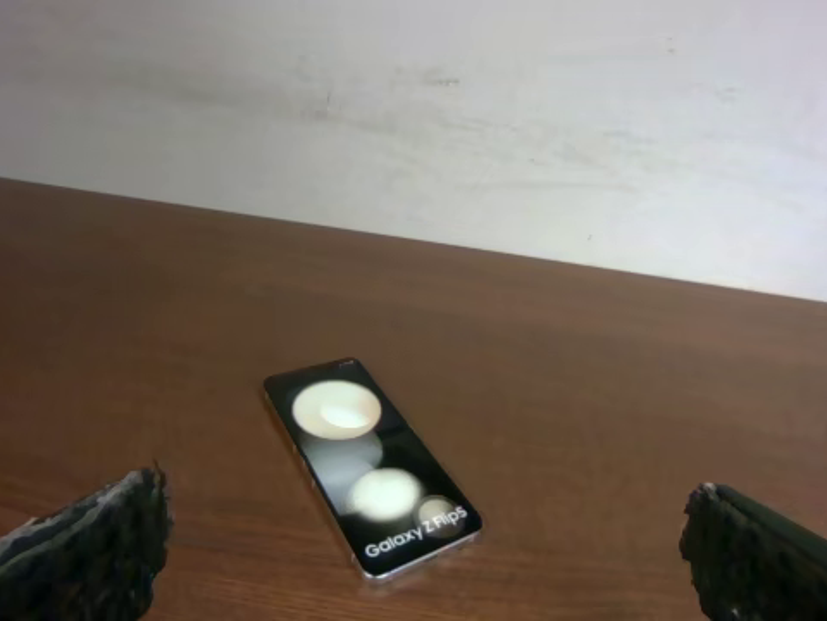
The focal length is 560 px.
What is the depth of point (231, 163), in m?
0.597
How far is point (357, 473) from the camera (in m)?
0.321
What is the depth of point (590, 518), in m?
0.319
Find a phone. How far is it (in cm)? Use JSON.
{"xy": [400, 508], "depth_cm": 30.3}
